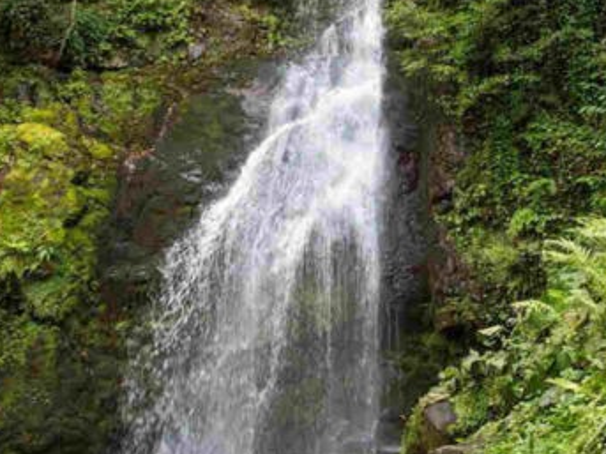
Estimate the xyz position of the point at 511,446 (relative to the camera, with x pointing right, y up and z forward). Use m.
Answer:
(1.39, -1.44, 4.68)

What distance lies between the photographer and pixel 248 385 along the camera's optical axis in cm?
904

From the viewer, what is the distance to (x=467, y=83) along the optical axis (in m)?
8.87

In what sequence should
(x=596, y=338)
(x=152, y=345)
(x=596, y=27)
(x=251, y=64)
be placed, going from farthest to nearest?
1. (x=251, y=64)
2. (x=152, y=345)
3. (x=596, y=27)
4. (x=596, y=338)

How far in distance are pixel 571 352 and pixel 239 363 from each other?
5.20m

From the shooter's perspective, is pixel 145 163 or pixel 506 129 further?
pixel 145 163

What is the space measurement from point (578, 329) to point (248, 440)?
16.4 ft

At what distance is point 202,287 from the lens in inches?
378

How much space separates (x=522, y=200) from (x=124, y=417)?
5704mm

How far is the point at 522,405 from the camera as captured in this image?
517 cm

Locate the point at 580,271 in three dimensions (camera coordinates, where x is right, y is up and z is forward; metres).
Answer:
(2.22, -0.34, 5.52)

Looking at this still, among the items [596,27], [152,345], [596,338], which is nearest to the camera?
[596,338]

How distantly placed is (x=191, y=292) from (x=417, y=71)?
4.53m

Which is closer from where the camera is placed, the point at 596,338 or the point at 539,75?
the point at 596,338

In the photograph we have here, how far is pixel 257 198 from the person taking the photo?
1011cm

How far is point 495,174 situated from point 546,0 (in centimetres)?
226

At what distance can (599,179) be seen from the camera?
737 centimetres

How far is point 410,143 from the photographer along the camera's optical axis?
390 inches

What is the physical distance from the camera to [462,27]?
28.6 ft

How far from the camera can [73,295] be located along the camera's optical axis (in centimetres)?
949

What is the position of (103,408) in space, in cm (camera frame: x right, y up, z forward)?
(-256, -231, 912)

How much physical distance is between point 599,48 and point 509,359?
3.96m
